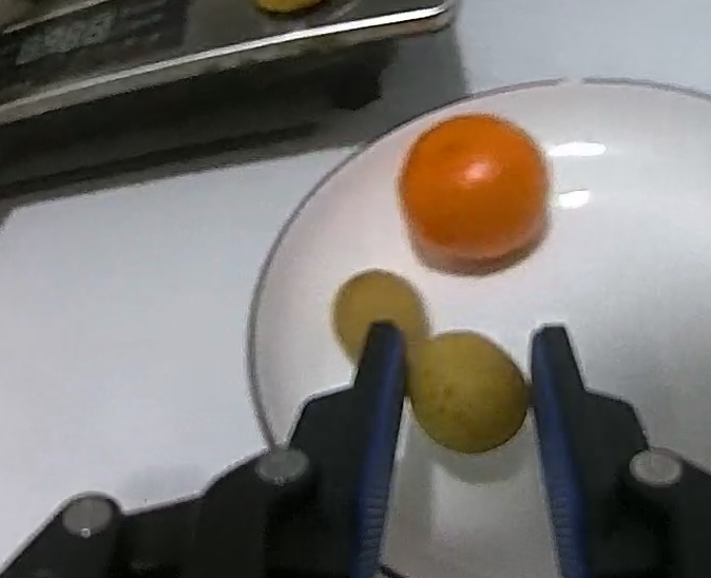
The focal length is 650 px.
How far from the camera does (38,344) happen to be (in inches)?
8.97

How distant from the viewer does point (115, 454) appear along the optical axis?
0.188 m

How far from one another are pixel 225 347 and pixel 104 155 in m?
0.141

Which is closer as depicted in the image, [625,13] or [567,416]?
[567,416]

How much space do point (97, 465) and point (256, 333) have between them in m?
0.076

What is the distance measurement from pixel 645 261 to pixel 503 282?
0.144 feet

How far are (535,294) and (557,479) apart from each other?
0.332 feet

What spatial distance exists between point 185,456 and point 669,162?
0.179m

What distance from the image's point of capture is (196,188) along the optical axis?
269mm

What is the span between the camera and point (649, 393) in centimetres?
15.3

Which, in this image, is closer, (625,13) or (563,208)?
(563,208)

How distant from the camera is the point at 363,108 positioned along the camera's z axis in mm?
282

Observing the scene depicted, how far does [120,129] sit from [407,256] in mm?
165

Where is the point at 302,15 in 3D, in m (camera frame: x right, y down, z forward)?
(-0.021, -0.094, 0.211)

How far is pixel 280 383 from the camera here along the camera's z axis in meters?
0.156

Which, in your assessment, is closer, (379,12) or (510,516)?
(510,516)

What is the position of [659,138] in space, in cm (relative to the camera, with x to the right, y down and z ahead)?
(10.1, -4.8, 19.3)

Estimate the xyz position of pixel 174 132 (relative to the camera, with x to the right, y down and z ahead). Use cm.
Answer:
(-8.5, -6.9, 28.3)

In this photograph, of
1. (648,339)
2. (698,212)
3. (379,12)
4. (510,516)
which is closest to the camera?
(510,516)

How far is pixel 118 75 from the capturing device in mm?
222

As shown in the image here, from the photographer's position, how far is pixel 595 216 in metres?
0.197

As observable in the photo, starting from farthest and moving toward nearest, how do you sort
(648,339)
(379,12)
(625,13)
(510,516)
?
1. (625,13)
2. (379,12)
3. (648,339)
4. (510,516)

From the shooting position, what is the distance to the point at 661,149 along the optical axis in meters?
0.193
